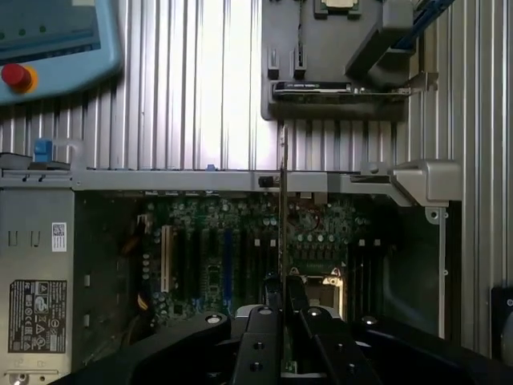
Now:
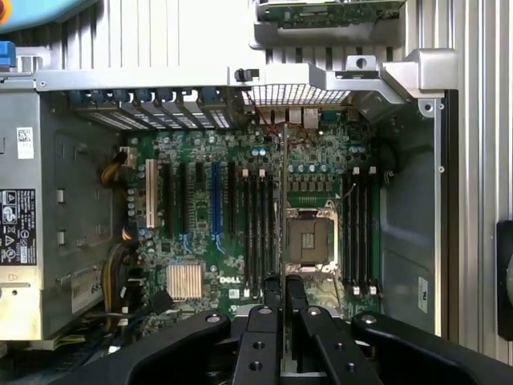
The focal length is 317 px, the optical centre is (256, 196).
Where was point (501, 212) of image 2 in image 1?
[495, 280]
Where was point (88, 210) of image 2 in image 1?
[109, 284]
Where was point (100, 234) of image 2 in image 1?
[118, 304]
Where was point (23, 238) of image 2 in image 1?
[53, 327]
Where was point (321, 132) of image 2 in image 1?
[329, 205]
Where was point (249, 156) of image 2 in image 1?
[261, 225]
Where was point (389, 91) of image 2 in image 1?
[398, 194]
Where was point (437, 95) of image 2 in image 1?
[442, 205]
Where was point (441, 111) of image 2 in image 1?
[445, 219]
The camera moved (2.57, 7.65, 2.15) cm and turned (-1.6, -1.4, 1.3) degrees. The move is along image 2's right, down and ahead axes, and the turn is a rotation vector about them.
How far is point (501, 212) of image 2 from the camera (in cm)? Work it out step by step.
Same point in image 1: (495, 280)
Lens distortion: small
Corrected for the turn = (495, 280) rotated by (1.6, 1.4, -1.3) degrees = (507, 267)
Shift in y = 267 − 212 = 55 px
Pixels from centre = 267 − 196 = 71 px
Depth = (focal length × move down − pixels from centre × move ahead) / shift = (317 × 7.65 − 71 × 2.15) / 55 = (2425.05 − 152.65) / 55 = 2272.4 / 55 = 41.3 cm
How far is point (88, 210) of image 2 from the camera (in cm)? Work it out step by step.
Same point in image 1: (109, 284)
Lens distortion: small
Corrected for the turn = (109, 284) rotated by (1.6, 1.4, -1.3) degrees = (121, 277)
Shift in y = 277 − 210 = 67 px
Pixels from centre = 277 − 196 = 81 px
Depth = (focal length × move down − pixels from centre × move ahead) / shift = (317 × 7.65 − 81 × 2.15) / 67 = (2425.05 − 174.15) / 67 = 2250.9 / 67 = 33.6 cm
